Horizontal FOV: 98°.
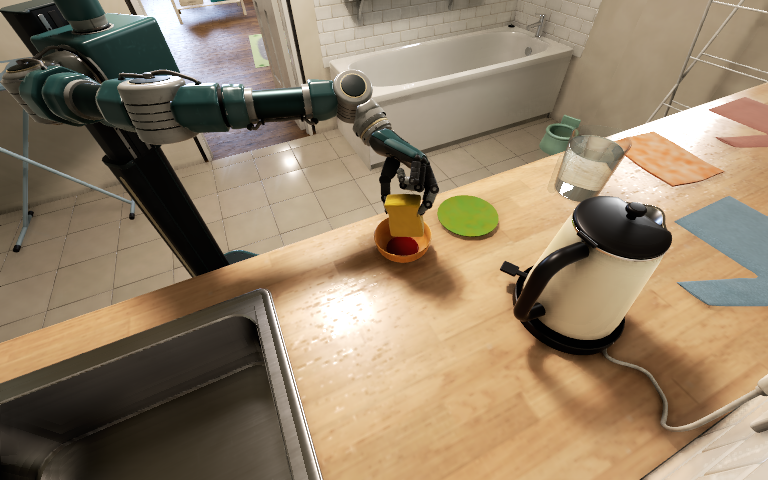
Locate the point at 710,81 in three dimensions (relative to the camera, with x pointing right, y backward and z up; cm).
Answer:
(181.7, -186.0, 88.2)

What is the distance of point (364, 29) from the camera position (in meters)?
2.446

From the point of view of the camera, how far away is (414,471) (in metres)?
0.452

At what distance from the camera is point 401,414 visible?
19.69 inches

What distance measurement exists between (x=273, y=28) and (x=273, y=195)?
1.284 metres

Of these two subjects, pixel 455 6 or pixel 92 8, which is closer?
pixel 92 8

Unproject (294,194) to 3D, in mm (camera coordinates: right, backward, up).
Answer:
(-615, -2295, 313)

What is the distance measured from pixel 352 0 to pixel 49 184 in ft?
7.871

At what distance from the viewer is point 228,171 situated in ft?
8.214

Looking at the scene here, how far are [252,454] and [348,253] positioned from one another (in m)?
0.416

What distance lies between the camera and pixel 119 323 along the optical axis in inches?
24.40

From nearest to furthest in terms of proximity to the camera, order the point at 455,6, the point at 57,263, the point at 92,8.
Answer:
1. the point at 92,8
2. the point at 57,263
3. the point at 455,6

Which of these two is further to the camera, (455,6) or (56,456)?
(455,6)

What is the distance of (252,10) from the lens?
5.673 m

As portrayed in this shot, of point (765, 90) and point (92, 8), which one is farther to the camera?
point (765, 90)

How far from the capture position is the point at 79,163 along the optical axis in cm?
224.3

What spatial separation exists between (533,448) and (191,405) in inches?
25.13

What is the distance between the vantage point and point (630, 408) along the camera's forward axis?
496 mm

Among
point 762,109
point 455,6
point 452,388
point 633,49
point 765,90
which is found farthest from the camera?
point 455,6

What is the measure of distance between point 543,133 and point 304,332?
9.113 feet

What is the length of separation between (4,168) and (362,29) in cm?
249.5

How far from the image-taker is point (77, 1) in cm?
67.2

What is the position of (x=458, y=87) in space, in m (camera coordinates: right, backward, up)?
(0.508, -2.277, 1.039)
